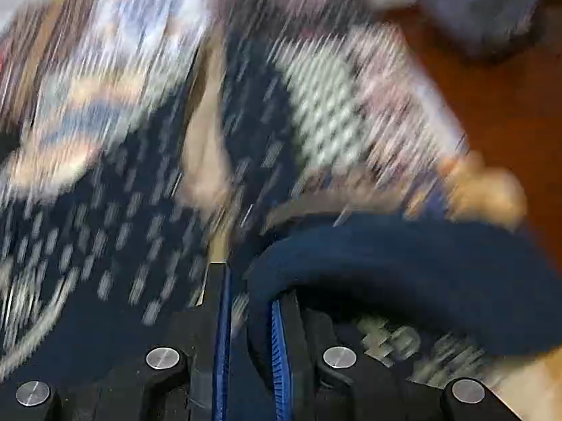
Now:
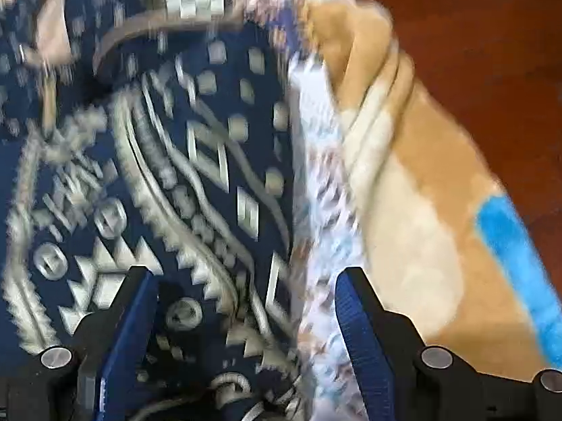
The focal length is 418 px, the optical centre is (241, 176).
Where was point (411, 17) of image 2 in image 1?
[485, 123]
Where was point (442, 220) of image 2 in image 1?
[550, 380]
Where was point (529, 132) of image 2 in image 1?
out of view
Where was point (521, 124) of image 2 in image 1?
out of view
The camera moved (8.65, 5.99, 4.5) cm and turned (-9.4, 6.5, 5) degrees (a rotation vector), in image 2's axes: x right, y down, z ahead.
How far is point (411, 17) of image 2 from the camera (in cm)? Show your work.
Match in image 1: (485, 123)
Lens distortion: too large to triangulate
Depth ≈ 99.4 cm
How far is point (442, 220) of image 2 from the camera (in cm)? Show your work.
Match in image 1: (550, 380)
Lens distortion: too large to triangulate
Depth ≈ 18.6 cm
